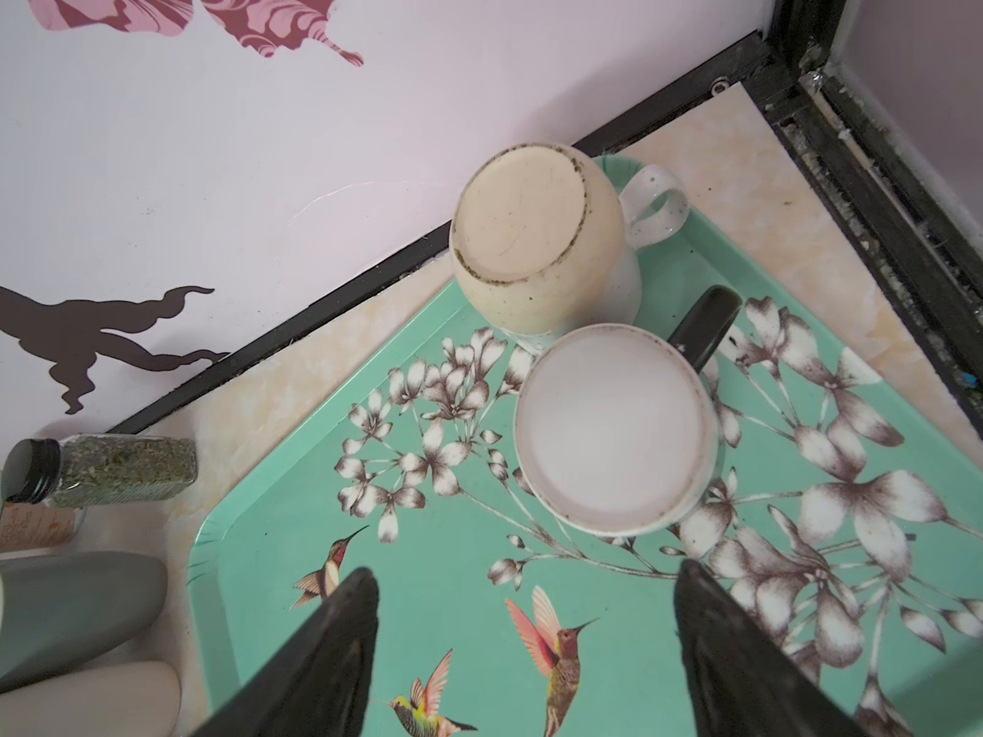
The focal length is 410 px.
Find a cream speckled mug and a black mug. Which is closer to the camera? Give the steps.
Cream speckled mug: at (540, 235), depth ≈ 17.9 cm
Black mug: at (614, 427), depth ≈ 14.1 cm
Comparison: 14.1 < 17.9
Closer: black mug
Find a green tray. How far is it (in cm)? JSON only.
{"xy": [461, 607], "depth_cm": 25.0}
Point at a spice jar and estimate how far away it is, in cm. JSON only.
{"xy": [118, 468], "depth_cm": 32.6}
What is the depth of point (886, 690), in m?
0.174
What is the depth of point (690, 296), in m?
0.240
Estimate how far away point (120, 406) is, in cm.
44.9
